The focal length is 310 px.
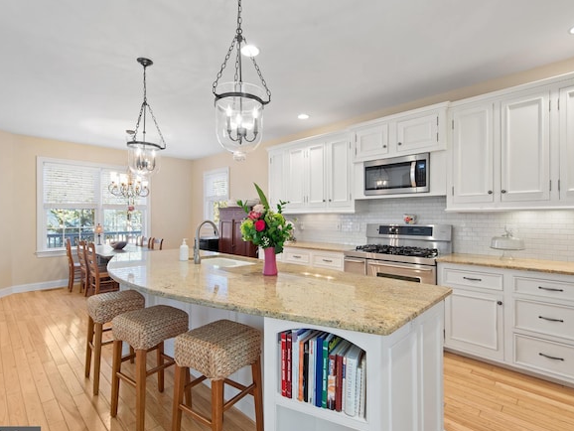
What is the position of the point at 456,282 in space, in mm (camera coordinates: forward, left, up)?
(2962, -1607, -636)

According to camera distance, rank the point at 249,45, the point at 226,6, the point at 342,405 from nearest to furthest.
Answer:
the point at 342,405
the point at 226,6
the point at 249,45

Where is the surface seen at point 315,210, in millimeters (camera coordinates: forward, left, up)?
(4415, -404, 79)

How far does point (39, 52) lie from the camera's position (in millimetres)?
2558

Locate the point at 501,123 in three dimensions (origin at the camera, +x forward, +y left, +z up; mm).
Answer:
(2871, -1971, 847)

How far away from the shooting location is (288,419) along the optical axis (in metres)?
1.48

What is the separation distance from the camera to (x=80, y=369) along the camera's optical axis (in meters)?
2.65

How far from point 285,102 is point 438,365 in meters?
3.13

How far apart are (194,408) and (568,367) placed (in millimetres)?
2848

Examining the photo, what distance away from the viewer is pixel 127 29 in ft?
7.41

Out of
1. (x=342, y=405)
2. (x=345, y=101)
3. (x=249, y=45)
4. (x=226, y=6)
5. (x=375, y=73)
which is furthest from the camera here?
(x=345, y=101)

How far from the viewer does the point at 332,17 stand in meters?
2.17

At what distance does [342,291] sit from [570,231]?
99.2 inches

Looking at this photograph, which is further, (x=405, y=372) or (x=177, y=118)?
(x=177, y=118)

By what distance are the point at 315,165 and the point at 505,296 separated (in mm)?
2671

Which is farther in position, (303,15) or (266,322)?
(303,15)

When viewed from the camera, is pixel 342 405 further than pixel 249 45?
No

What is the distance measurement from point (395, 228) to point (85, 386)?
136 inches

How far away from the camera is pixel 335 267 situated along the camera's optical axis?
3.88 metres

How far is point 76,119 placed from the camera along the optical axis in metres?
4.36

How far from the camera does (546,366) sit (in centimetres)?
253

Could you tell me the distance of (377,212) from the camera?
410cm

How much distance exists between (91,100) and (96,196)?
118 inches
